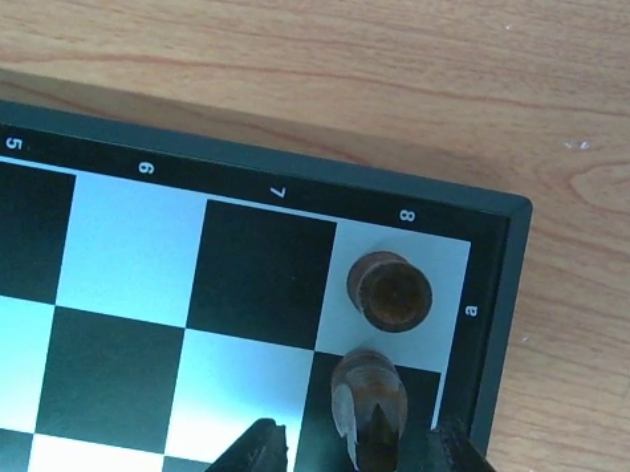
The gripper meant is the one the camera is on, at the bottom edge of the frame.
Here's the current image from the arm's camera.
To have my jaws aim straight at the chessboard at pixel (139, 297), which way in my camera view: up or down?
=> In this camera frame, the fingers aim at the chessboard at pixel (139, 297) once they move up.
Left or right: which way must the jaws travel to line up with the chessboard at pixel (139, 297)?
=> In this image, the chessboard at pixel (139, 297) sits on the gripper's left.
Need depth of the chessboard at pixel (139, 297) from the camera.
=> From where the picture was taken, the chessboard at pixel (139, 297) is about 12.5cm away.
